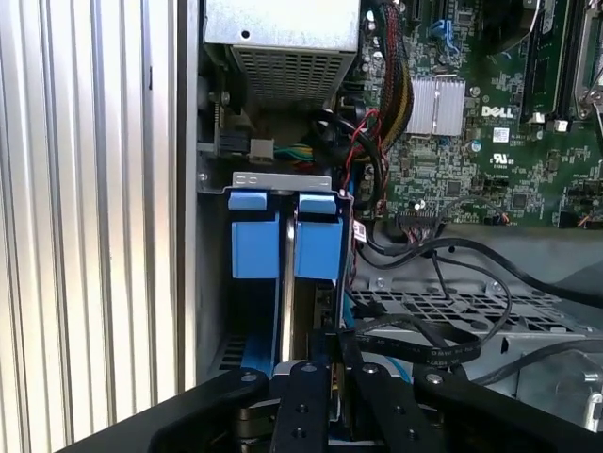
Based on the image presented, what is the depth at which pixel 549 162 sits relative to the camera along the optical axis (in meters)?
0.308

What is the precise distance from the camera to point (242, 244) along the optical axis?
0.557 ft

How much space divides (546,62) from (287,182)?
24.5 cm

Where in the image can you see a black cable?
(435,356)

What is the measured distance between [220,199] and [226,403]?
10.3cm

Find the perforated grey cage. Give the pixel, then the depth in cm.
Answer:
(452,306), 28.9 cm

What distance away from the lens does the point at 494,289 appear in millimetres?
331

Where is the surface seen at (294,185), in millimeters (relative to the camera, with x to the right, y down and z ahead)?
(-3, -21, 168)

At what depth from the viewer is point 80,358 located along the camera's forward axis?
33.3 centimetres

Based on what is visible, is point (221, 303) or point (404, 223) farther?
point (404, 223)

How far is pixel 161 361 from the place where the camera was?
1.112 ft

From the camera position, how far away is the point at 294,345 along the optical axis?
18.6cm

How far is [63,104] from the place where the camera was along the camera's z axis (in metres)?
0.305

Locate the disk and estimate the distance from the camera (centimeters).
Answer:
[289,283], 18.1 centimeters

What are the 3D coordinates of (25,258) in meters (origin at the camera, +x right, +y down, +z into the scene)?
(-0.237, 0.023, 0.319)

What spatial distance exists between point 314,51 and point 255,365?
6.84 inches

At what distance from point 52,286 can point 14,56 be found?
191 millimetres

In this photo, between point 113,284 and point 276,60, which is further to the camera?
point 113,284

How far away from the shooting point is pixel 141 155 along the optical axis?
0.315 metres

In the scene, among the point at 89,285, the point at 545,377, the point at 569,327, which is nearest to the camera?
the point at 545,377
